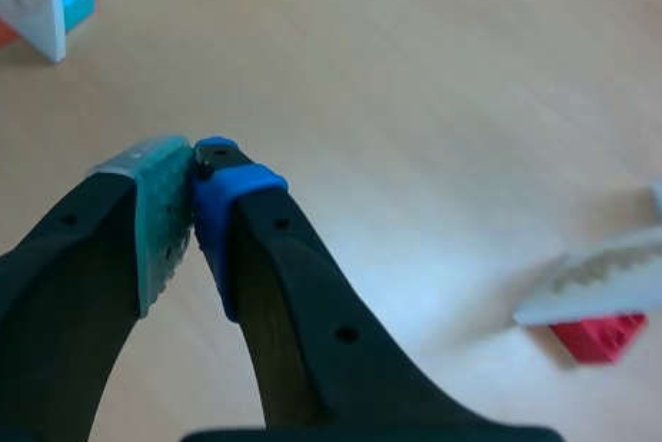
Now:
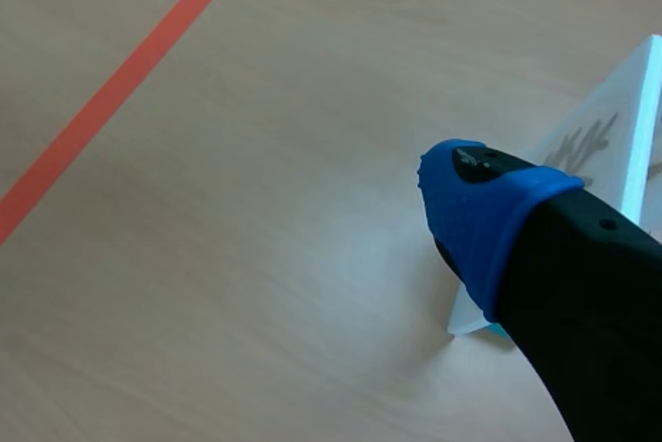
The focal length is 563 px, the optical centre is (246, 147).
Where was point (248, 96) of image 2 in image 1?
[239, 22]
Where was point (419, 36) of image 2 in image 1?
[446, 18]
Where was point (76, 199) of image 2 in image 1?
[6, 74]
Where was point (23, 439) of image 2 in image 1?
out of view
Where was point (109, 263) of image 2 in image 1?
[20, 157]
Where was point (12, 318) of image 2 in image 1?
out of view
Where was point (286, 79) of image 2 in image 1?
[287, 17]
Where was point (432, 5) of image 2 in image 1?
out of view
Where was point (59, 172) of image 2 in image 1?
out of view
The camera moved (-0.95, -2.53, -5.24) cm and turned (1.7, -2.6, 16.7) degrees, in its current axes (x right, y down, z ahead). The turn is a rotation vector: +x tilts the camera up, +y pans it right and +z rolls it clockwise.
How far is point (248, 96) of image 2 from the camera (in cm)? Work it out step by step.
Same point in image 1: (239, 22)
Lens distortion: small
Corrected for the turn = (239, 22) rotated by (-1.7, 2.6, -16.7) degrees = (231, 43)
Disparity in y = 43 - 96 = -53 px
Pixels from centre = 43 - 147 = -104 px
Depth = (focal length * move down - pixels from centre * move ahead) / disparity = (563 * (-2.53) - (-104) * (-5.24)) / (-53) = (-1424.39 - 544.96) / (-53) = -1969.35 / (-53) = 37.2 cm
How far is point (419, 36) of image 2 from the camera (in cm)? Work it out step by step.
Same point in image 1: (446, 18)
Lens distortion: small
Corrected for the turn = (446, 18) rotated by (-1.7, 2.6, -16.7) degrees = (429, -23)
Disparity in y = -23 - 36 = -59 px
Pixels from centre = -23 - 147 = -170 px
Depth = (focal length * move down - pixels from centre * move ahead) / disparity = (563 * (-2.53) - (-170) * (-5.24)) / (-59) = (-1424.39 - 890.8) / (-59) = -2315.19 / (-59) = 39.2 cm
